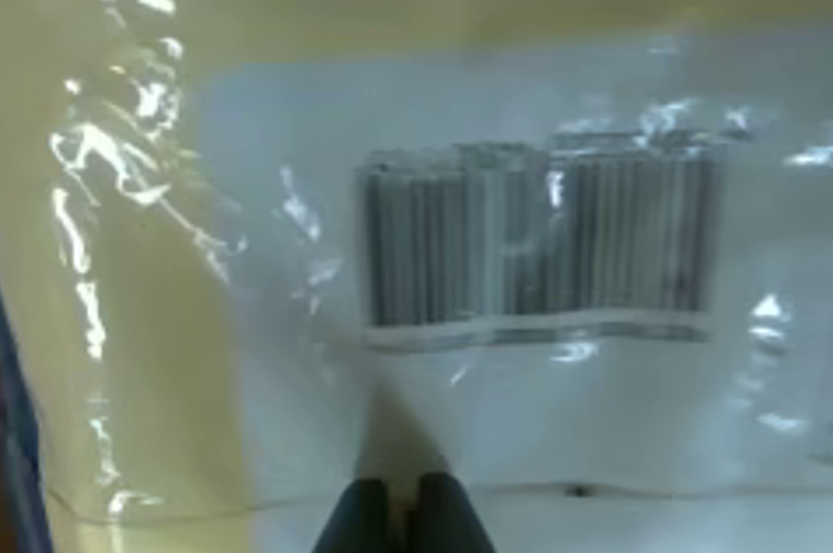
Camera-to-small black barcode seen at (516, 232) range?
~9.6 cm
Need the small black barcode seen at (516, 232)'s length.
~3.0 cm
